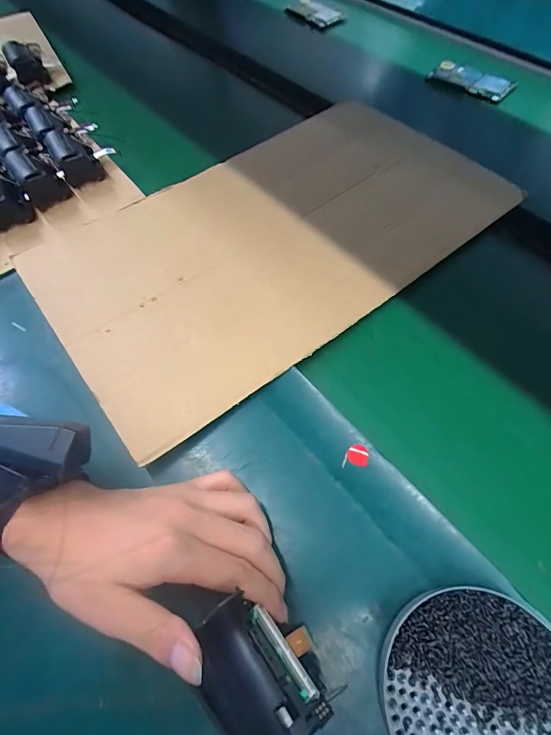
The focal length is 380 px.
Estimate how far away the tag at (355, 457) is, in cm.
30.2
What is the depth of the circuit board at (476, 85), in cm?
56.9
